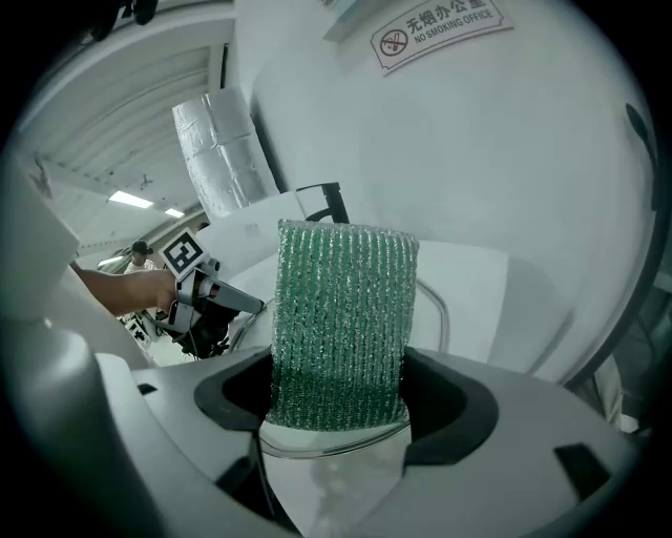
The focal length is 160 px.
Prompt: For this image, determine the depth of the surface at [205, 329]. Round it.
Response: Roughly 23 cm.

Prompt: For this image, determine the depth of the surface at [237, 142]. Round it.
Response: Roughly 55 cm.

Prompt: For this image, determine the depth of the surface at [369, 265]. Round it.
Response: Roughly 10 cm.

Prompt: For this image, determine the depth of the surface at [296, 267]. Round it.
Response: Roughly 10 cm.

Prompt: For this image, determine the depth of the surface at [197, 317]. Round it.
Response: Roughly 20 cm.

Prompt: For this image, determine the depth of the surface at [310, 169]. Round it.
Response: Roughly 55 cm.

